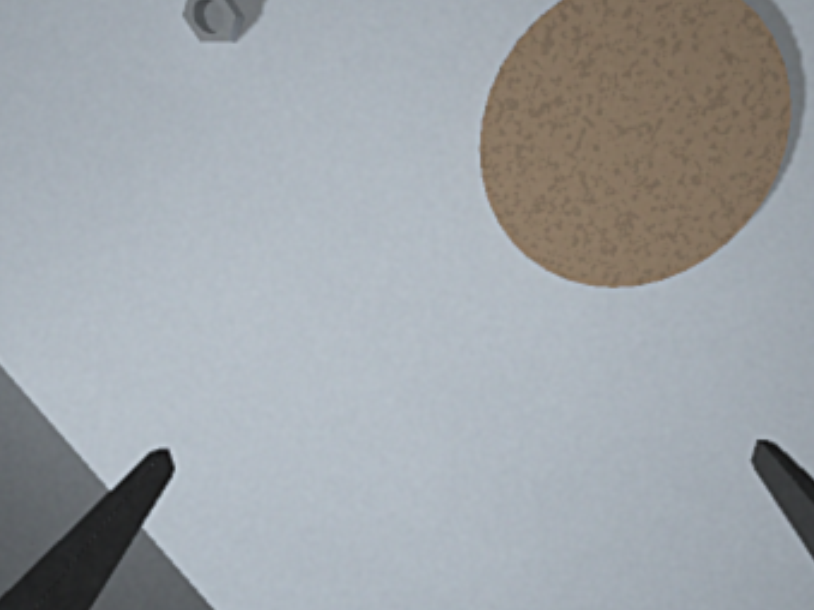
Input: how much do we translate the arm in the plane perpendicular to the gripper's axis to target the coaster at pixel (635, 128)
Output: Right 52mm and up 42mm
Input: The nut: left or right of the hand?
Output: Left
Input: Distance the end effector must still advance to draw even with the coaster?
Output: Approx. 92mm
